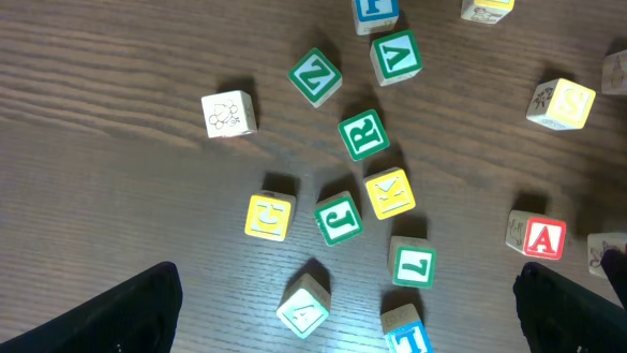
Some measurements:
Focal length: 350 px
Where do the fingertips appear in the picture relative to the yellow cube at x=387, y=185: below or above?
below
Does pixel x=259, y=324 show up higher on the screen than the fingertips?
no
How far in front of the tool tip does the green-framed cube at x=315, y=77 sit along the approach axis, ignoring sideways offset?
approx. 7.2 inches
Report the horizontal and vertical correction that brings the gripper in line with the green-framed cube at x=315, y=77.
left by 0.8 inches, up by 0.6 inches
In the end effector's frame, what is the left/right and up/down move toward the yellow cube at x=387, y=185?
right by 1.2 inches, down by 2.2 inches
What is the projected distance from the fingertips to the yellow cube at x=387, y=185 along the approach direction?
approx. 6.0 inches
